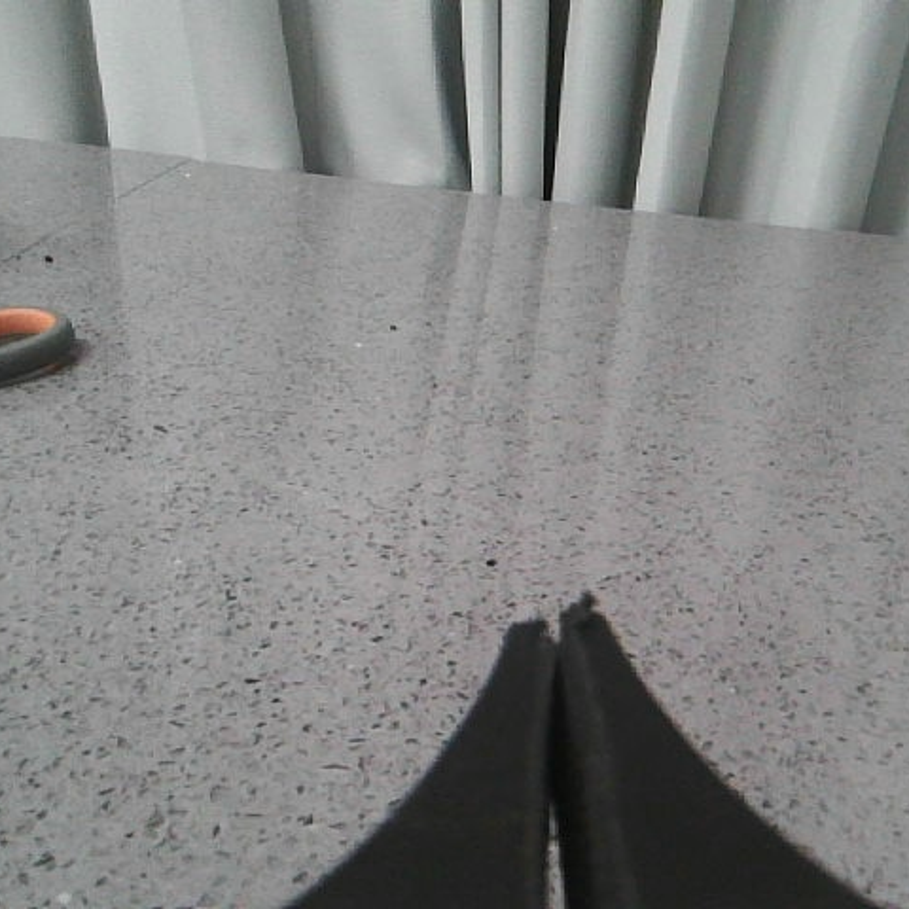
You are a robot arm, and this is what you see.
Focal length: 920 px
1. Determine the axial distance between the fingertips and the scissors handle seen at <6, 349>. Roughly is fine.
Approximately 22 cm.
